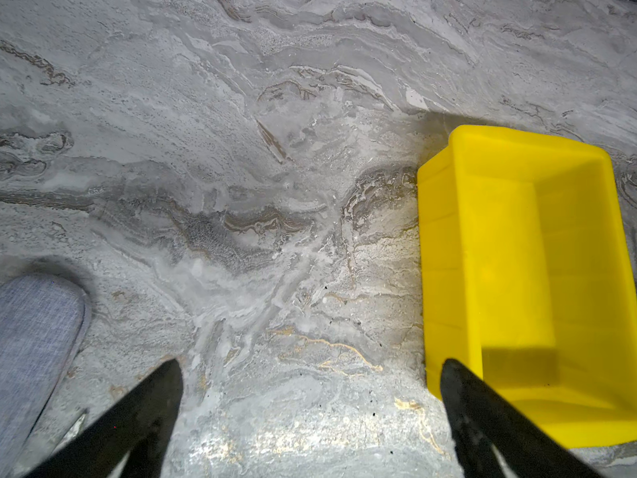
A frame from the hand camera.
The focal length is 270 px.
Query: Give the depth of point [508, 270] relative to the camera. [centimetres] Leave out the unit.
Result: 31.1
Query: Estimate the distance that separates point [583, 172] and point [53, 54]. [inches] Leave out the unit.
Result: 21.4
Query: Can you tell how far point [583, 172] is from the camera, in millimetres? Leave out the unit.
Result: 282
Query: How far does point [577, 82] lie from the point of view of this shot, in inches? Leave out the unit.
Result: 15.2
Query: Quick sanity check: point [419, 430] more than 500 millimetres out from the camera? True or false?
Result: False
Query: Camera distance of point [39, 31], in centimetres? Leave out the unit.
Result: 24.3
